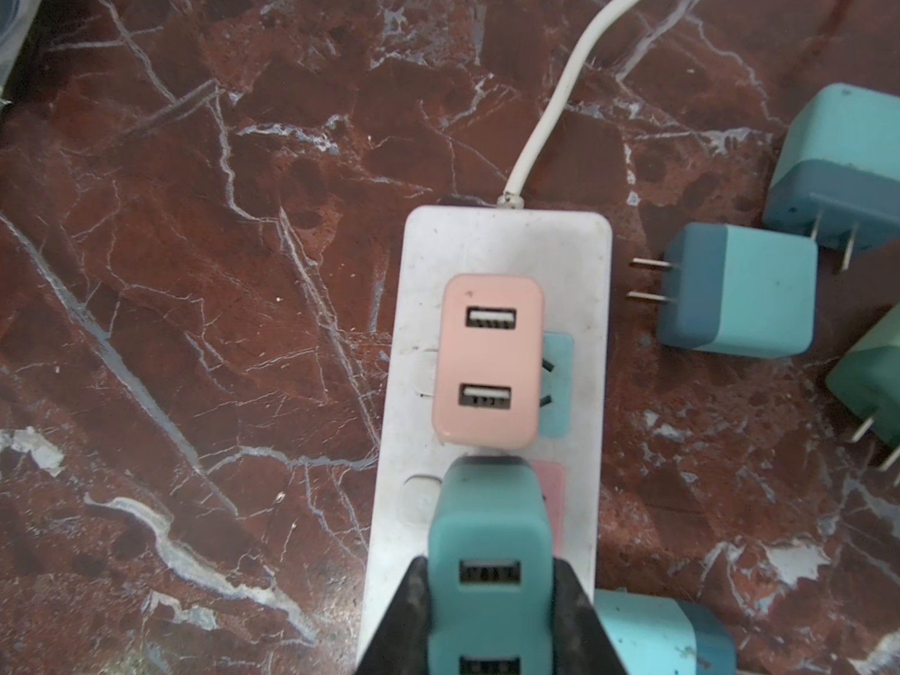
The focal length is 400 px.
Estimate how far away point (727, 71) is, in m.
0.18
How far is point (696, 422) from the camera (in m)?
0.16
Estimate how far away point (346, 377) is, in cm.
18.0
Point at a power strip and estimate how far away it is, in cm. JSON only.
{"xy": [484, 250], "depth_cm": 14.5}
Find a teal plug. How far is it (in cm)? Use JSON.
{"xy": [488, 531], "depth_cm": 8.2}
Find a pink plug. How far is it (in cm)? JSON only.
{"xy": [488, 360], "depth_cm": 9.6}
